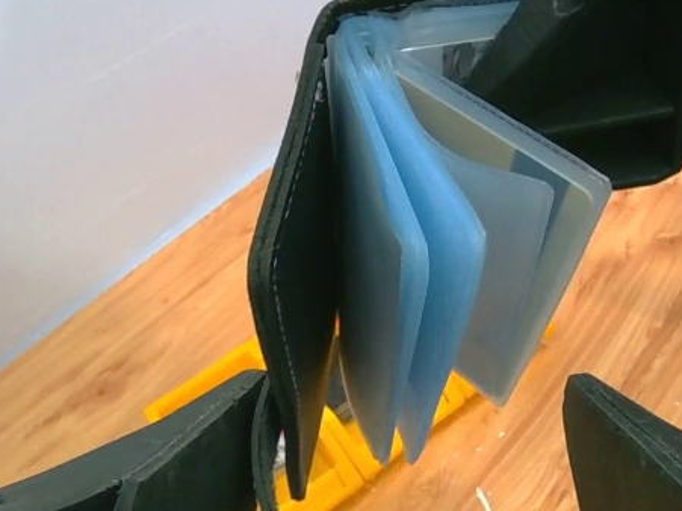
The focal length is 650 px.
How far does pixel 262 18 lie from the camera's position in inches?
38.34

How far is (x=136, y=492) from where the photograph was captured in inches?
3.33

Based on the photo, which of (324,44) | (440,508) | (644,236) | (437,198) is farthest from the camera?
(644,236)

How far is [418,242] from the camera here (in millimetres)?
108

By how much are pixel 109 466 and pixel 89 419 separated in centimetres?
70.6

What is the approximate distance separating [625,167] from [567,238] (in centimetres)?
5.4

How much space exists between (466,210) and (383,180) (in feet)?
0.053

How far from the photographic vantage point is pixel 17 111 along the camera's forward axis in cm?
77.3

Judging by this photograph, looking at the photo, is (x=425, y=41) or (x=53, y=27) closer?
(x=425, y=41)

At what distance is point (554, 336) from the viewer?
657 mm

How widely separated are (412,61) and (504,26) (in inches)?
0.84

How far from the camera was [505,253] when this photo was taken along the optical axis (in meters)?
0.132

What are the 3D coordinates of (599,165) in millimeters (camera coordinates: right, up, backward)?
(67, 23, -165)

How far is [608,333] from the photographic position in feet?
2.106

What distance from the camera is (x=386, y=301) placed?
0.117 metres

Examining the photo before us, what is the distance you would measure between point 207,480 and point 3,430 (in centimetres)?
75.4

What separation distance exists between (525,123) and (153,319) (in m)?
0.742

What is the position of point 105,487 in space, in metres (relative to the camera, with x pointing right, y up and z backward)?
(-0.028, -0.028, -0.080)

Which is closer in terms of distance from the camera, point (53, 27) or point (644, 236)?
point (644, 236)

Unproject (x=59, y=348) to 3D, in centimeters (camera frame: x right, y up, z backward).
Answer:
(-34.4, -11.6, -83.9)

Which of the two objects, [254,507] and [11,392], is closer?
[254,507]

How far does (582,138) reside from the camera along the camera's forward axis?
16.3cm

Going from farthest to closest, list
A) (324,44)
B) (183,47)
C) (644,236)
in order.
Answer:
1. (183,47)
2. (644,236)
3. (324,44)
